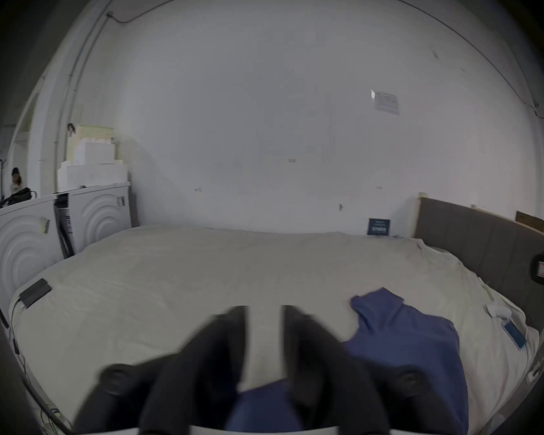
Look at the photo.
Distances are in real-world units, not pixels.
1. Now find how far pixel (415, 277) is from pixel (382, 154). A rough figure will do.
Approximately 0.86 meters.
2. please estimate depth for pixel (150, 229)
A rough figure will do.
Approximately 1.02 meters.
3. In terms of depth, which comes first from the camera: pixel (415, 277) or pixel (382, 154)?
Pixel (415, 277).
4. Give me the range from the camera to pixel (127, 156). A rough figure will do.
Approximately 1.20 meters.
5. Pixel (248, 216) or pixel (310, 264): which one is nearer the camera?
Pixel (310, 264).
6. Could you work out the distance between pixel (127, 156) and pixel (150, 229)? A rough figure will do.
Approximately 0.79 meters.
